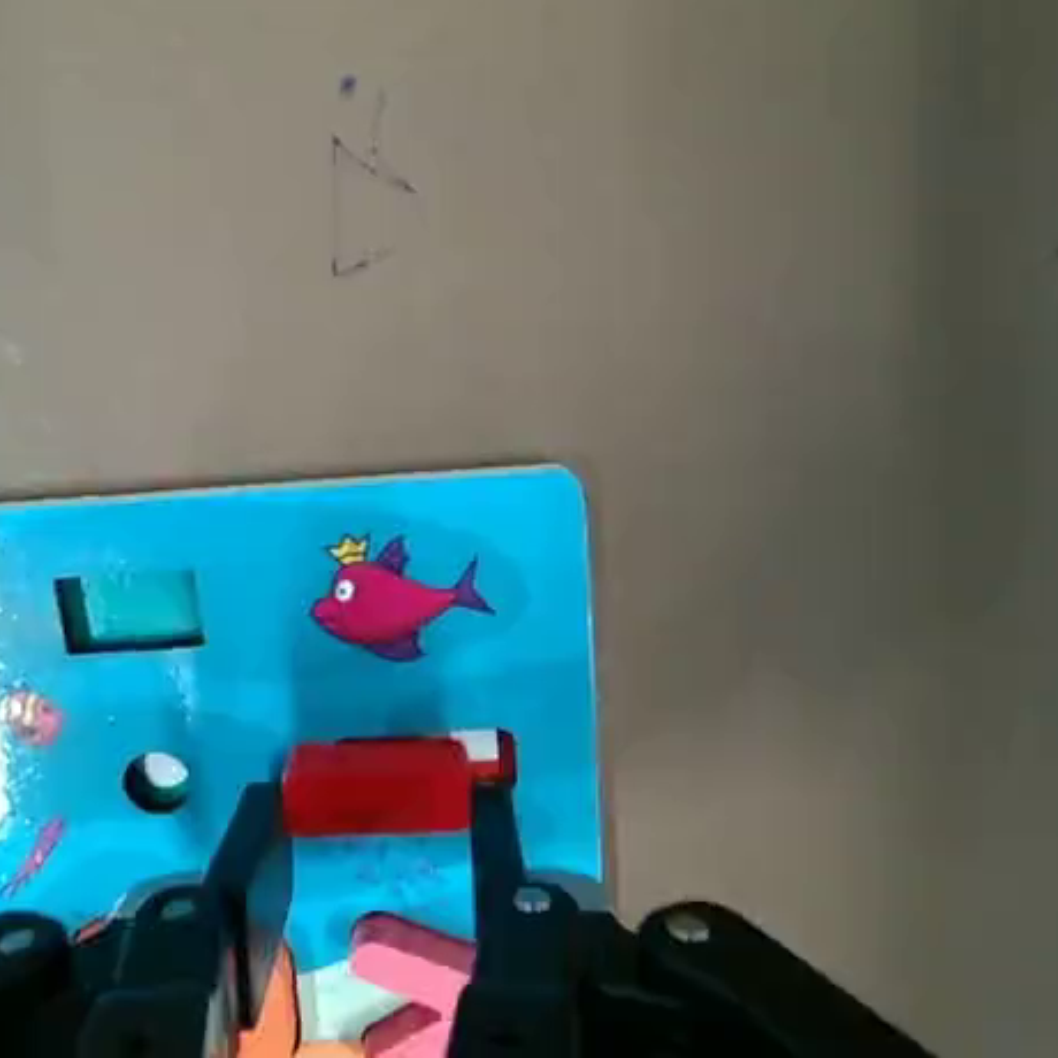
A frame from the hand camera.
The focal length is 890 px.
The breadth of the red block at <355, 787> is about 15 millimetres.
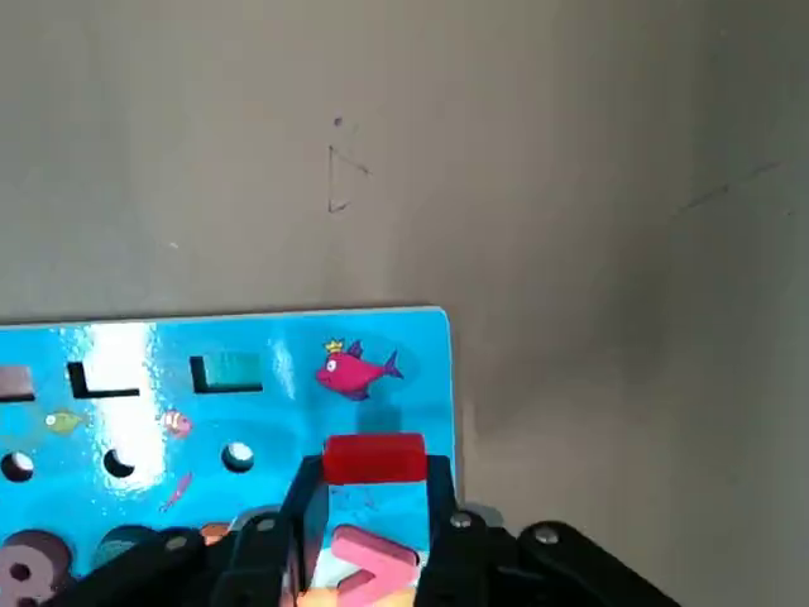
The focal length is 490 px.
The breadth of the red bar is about 14 millimetres.
